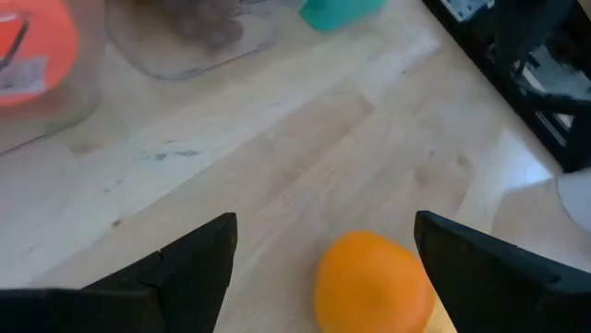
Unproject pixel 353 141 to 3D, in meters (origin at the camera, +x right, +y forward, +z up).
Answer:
(0.053, 0.289, 0.027)

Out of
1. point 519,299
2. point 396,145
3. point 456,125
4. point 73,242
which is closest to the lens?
point 519,299

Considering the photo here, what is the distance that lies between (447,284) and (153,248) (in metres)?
0.158

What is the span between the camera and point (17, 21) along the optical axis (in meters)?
0.130

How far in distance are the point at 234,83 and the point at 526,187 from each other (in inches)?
16.43

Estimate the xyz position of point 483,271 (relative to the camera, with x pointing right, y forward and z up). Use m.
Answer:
(0.045, 0.072, -0.024)

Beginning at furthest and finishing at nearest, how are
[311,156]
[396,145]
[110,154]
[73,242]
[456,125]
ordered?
[456,125]
[396,145]
[311,156]
[110,154]
[73,242]

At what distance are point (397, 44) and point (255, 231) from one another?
326 mm

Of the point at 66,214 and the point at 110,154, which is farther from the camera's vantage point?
the point at 110,154

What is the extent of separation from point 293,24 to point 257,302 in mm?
268

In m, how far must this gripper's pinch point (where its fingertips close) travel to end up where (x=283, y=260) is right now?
0.113

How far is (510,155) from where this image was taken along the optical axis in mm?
425

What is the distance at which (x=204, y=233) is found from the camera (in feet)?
0.282

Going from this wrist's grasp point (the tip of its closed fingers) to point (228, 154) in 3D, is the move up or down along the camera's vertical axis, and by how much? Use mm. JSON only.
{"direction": "up", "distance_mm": 30}

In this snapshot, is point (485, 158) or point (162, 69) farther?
point (485, 158)

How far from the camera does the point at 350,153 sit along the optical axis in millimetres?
281

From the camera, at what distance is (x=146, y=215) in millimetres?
182

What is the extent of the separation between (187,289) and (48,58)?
0.526 feet

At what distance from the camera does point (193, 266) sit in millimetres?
72

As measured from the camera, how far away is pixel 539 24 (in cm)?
16.1

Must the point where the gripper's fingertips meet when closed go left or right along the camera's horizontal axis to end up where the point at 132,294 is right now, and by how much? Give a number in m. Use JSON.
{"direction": "left", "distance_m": 0.040}

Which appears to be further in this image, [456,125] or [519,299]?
[456,125]

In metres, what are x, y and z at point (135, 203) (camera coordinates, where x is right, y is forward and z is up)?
(-0.099, 0.181, -0.021)

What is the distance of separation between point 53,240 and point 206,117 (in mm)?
120

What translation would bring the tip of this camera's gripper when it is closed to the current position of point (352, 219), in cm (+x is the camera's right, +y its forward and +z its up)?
(3.6, 14.3, -2.3)

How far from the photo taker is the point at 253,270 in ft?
0.652

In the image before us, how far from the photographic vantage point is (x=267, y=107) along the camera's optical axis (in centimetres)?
25.6
